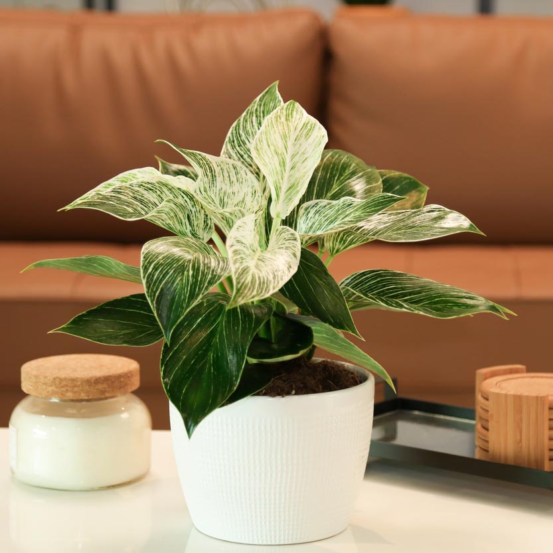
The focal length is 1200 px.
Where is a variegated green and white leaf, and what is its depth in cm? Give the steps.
Location: (413, 295)
Edge pixels: (340, 285), (511, 311)
Size in the image = sqrt((511 - 340)**2 + (311 - 285)**2) = 173 px
Actual size ~ 12.4 cm
Distance = focal length * actual size / size in the image = 1200 * 12.4 / 173 = 86.0 cm
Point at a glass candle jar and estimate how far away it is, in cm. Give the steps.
Location: (79, 423)
Edge pixels: (10, 463), (138, 385)
Size in the image = sqrt((138 - 10)**2 + (463 - 385)**2) = 150 px
Actual size ~ 11.8 cm
Distance = focal length * actual size / size in the image = 1200 * 11.8 / 150 = 94.4 cm
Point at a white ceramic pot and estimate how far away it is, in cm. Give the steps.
Location: (277, 465)
Edge pixels: (186, 496), (371, 429)
Size in the image = sqrt((371 - 186)**2 + (496 - 429)**2) = 197 px
Actual size ~ 13.6 cm
Distance = focal length * actual size / size in the image = 1200 * 13.6 / 197 = 82.8 cm
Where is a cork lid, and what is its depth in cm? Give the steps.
Location: (79, 377)
Edge pixels: (21, 378), (139, 374)
Size in the image = sqrt((139 - 21)**2 + (378 - 374)**2) = 118 px
Actual size ~ 9.3 cm
Distance = focal length * actual size / size in the image = 1200 * 9.3 / 118 = 94.6 cm
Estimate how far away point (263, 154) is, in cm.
81.8
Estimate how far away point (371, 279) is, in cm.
87.2
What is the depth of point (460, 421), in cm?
111.3
